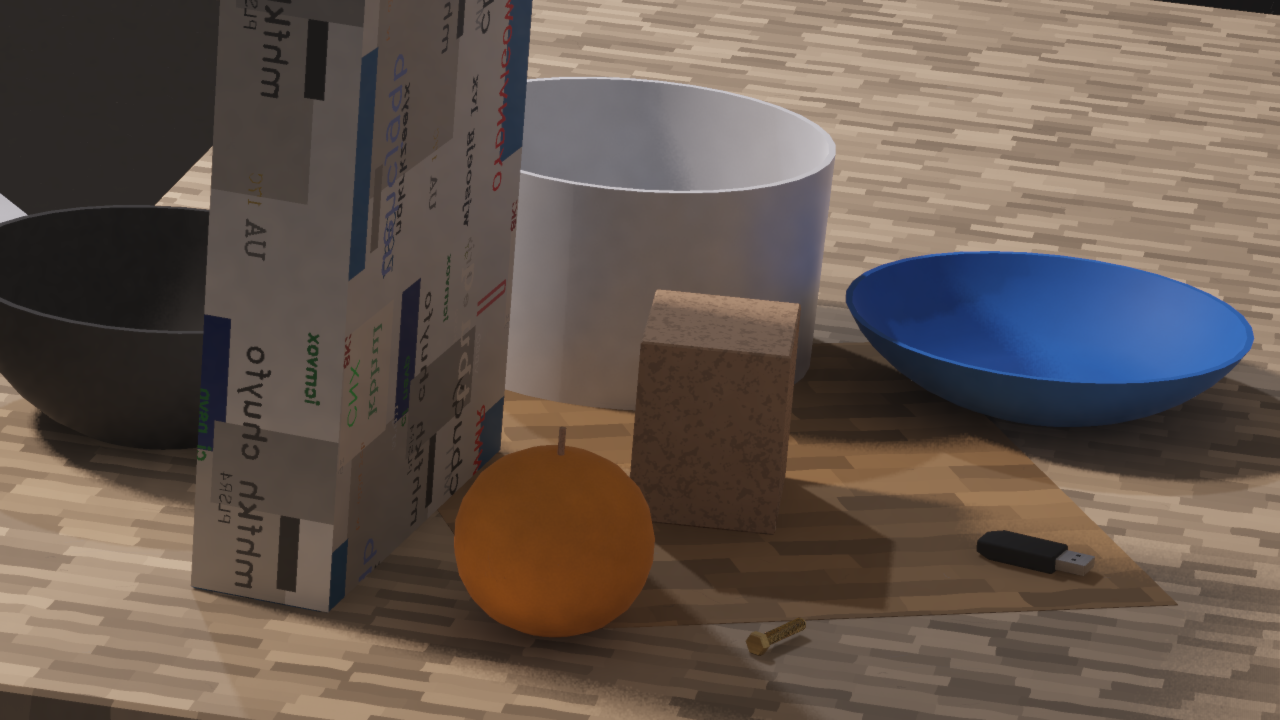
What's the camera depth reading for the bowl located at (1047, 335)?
roughly 2.09 m
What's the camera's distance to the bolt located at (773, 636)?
roughly 1.75 m
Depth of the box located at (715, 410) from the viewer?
roughly 1.85 m
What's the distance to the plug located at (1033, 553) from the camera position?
roughly 1.84 m
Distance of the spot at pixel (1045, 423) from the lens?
roughly 1.99 m
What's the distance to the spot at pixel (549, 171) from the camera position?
roughly 2.11 m
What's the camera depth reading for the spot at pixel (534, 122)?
roughly 2.10 m
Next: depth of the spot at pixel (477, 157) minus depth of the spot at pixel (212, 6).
roughly -3.55 m
